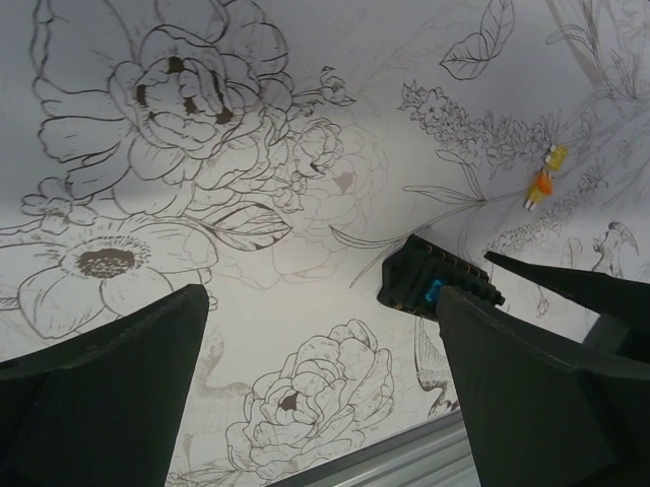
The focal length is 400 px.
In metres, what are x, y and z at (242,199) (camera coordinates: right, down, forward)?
(-0.043, -0.023, 0.204)

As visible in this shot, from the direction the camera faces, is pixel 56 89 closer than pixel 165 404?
No

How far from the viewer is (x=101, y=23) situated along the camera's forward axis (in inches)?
5.91

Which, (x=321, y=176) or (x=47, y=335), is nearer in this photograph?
(x=47, y=335)

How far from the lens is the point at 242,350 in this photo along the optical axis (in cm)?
23.7

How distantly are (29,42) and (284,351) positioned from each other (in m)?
0.197

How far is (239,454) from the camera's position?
0.266m

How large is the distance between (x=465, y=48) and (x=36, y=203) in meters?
0.240

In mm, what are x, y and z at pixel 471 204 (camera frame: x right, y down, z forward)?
(108, -30, 292)

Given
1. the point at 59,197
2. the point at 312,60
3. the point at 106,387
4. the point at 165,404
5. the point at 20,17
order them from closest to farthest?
1. the point at 106,387
2. the point at 165,404
3. the point at 20,17
4. the point at 59,197
5. the point at 312,60

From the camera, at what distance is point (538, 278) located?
232 millimetres

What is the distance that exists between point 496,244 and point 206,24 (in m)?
0.263

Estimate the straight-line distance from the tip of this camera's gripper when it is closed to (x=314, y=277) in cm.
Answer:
9.4

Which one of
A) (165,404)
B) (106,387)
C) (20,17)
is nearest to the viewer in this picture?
(106,387)

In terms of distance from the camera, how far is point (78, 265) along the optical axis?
176mm

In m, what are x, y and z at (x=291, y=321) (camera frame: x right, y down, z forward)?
(-0.021, 0.047, 0.247)

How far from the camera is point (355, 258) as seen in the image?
0.255 meters

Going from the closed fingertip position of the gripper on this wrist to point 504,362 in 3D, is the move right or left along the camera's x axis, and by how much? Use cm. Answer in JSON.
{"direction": "right", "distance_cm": 4.9}

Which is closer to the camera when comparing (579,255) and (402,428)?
(402,428)

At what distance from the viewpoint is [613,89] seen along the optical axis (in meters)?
0.330

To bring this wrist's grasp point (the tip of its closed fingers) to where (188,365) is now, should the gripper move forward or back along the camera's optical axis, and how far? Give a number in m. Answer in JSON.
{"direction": "back", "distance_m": 0.018}

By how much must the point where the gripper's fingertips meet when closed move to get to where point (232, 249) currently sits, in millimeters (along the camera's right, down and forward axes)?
(-43, -16, 61)

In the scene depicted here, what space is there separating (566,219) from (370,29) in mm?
271

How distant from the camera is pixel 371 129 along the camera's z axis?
226mm

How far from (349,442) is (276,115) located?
0.860ft

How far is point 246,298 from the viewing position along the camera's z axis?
22.5cm

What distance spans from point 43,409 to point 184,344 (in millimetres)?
64
